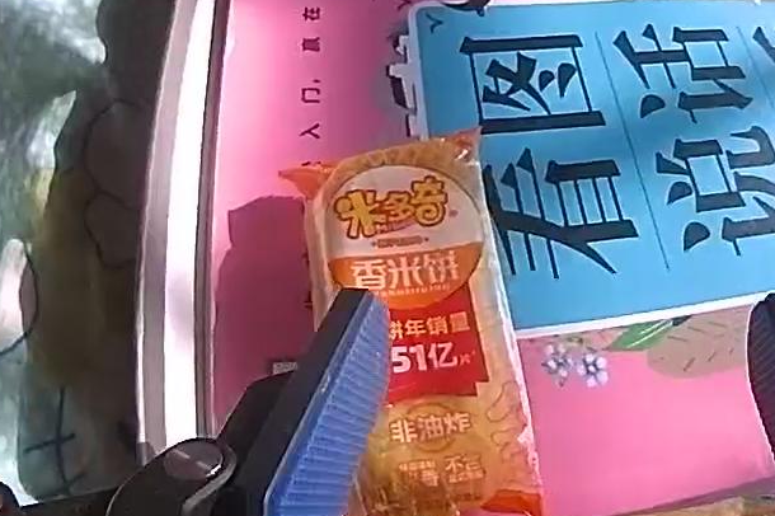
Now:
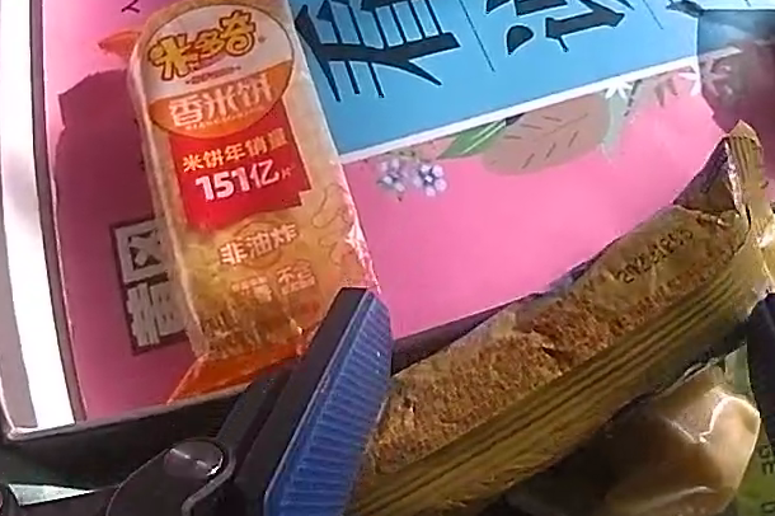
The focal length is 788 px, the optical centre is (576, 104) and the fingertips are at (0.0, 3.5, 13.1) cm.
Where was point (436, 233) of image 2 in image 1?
[594, 426]
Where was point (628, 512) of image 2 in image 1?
out of view
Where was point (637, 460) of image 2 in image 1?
out of view
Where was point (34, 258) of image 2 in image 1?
[185, 376]
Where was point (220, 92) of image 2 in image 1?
[406, 261]
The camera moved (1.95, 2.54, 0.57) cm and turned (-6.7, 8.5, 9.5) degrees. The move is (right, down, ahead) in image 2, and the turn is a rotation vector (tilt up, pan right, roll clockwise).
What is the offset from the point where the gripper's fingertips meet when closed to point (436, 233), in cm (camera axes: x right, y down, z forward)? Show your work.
In image 1: (594, 426)
Lens distortion: too large to triangulate
Depth ≈ 17.3 cm
Right of the camera = (x − centre x) × depth ÷ focal length = (436 − 576) × 17.3 ÷ 788 = -3.1 cm
Down from the camera = (y − centre y) × depth ÷ focal length = (233 − 104) × 17.3 ÷ 788 = 2.8 cm
From the fingertips = (right, down, depth) − fingertips = (-3.1, 2.8, 17.3) − (0.0, 3.5, 13.1) = (-3.1, -0.7, 4.2) cm
Between the fingers? no
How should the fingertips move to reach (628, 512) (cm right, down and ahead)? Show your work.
In image 1: out of view, so can't triangulate
Depth ≈ 12.3 cm
Right of the camera ≈ 0.9 cm
Down from the camera ≈ 7.1 cm
From the fingertips = (right, down, depth) − fingertips = (0.9, 7.1, 12.3) − (0.0, 3.5, 13.1) = (0.9, 3.6, -0.8) cm
Between the fingers? no
